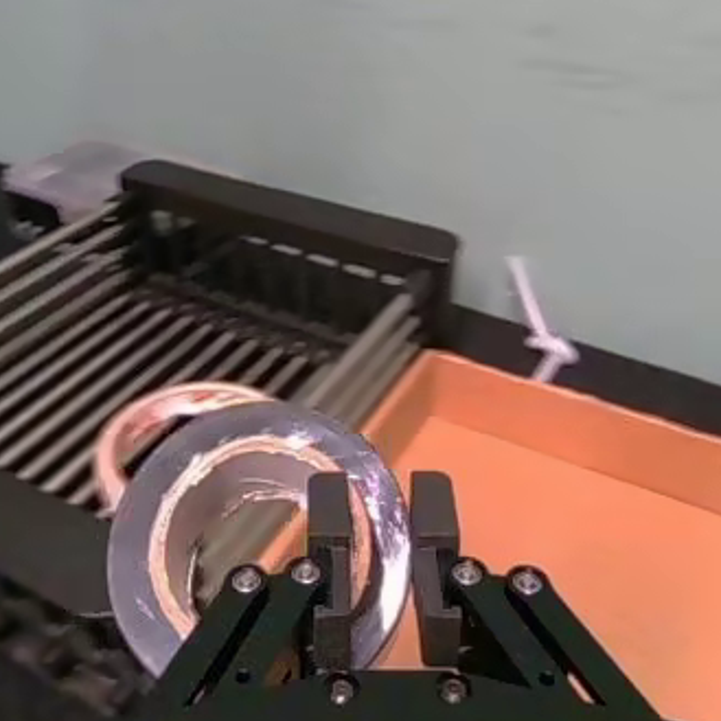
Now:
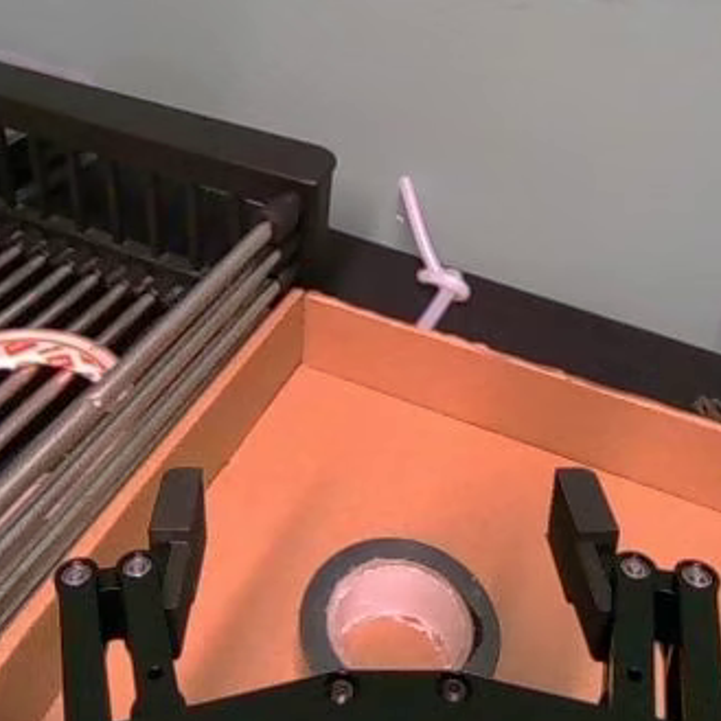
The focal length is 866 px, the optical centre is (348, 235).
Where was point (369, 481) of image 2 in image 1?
[495, 512]
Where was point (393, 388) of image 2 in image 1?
[512, 436]
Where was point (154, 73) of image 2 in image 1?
[294, 169]
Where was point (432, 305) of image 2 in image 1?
[543, 366]
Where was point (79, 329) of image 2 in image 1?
[248, 383]
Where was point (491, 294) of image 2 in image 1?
[594, 358]
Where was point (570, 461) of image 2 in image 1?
[669, 498]
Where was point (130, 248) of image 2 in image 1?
[281, 317]
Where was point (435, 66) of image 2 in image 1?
[540, 161]
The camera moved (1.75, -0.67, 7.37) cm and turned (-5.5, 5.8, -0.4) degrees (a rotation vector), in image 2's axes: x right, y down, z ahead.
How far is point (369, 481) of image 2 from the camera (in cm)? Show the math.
Match in image 1: (495, 512)
Lens distortion: small
Without the rotation = (495, 512) rotated by (5.5, -5.8, 0.4) degrees = (402, 421)
Disparity in y = 421 - 481 = -60 px
Pixels from centre = 421 - 235 = 186 px
Depth = (focal length × move down - pixels from centre × move ahead) / disparity = (866 × (-0.67) - 186 × 7.37) / (-60) = (-580.22 - 1370.82) / (-60) = -1951.04 / (-60) = 32.5 cm
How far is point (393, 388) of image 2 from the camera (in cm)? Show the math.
Match in image 1: (512, 436)
Lens distortion: small
Without the rotation = (512, 436) rotated by (5.5, -5.8, 0.4) degrees = (419, 349)
Disparity in y = 349 - 388 = -39 px
Pixels from centre = 349 - 235 = 114 px
Depth = (focal length × move down - pixels from centre × move ahead) / disparity = (866 × (-0.67) - 114 × 7.37) / (-39) = (-580.22 - 840.18) / (-39) = -1420.4 / (-39) = 36.4 cm
